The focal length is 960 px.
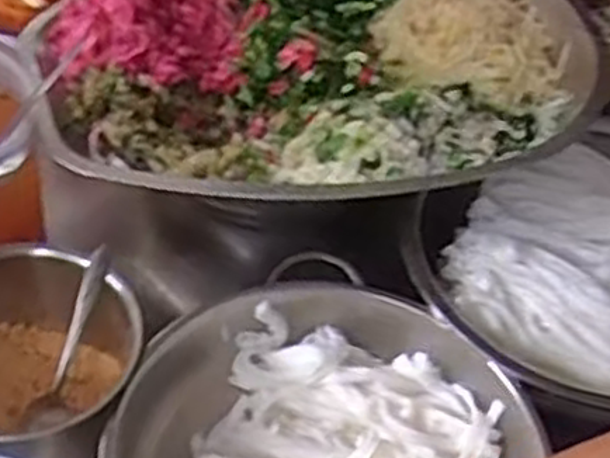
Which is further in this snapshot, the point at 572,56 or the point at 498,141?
the point at 572,56

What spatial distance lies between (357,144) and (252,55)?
0.14 m

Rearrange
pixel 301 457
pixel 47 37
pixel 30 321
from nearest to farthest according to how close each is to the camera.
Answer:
pixel 301 457
pixel 30 321
pixel 47 37

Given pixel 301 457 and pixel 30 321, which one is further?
pixel 30 321

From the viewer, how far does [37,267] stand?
654mm

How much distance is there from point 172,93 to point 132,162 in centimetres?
9.8

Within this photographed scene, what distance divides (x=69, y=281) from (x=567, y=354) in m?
0.36

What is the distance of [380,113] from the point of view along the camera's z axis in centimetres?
72.6

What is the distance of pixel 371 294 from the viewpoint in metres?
0.69

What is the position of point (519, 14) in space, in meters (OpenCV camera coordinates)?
(0.184, -0.182, 0.852)

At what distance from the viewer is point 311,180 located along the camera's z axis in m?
0.69

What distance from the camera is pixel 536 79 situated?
2.649 ft

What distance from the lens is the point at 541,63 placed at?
820 millimetres

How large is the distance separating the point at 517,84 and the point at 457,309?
0.695 feet

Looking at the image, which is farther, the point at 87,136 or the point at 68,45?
the point at 68,45

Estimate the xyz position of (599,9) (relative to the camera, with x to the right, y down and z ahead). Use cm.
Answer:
(28.8, -21.4, 97.6)

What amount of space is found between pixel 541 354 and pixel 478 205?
0.523 feet

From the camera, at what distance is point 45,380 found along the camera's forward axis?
2.308ft

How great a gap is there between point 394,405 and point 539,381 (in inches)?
3.97

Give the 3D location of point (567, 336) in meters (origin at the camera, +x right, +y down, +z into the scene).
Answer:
(0.193, 0.080, 0.711)

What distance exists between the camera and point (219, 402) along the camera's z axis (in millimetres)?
696

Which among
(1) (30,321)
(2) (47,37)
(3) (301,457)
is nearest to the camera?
(3) (301,457)

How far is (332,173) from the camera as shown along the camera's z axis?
27.07 inches
